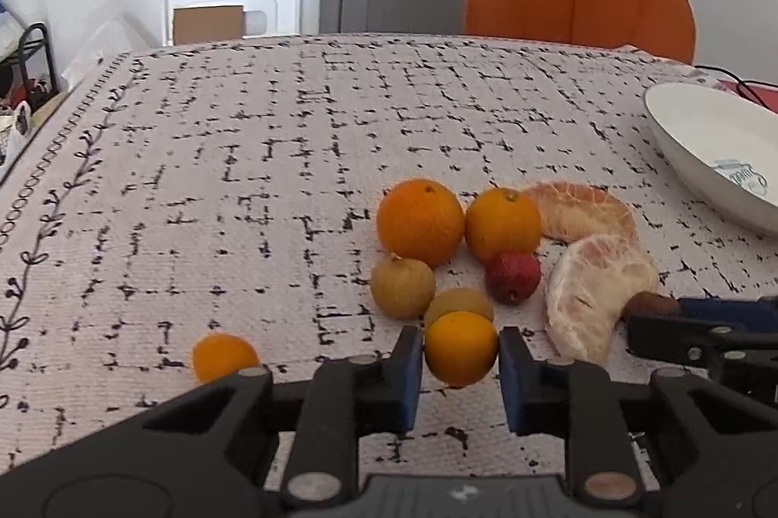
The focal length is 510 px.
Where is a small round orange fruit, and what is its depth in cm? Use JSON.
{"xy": [421, 217], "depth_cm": 22.3}
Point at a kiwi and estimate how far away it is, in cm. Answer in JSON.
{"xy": [462, 297], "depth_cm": 19.4}
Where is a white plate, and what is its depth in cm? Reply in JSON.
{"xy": [760, 169], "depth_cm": 38.2}
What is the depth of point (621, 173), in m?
0.340
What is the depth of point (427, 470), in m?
0.158
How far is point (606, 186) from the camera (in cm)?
32.3
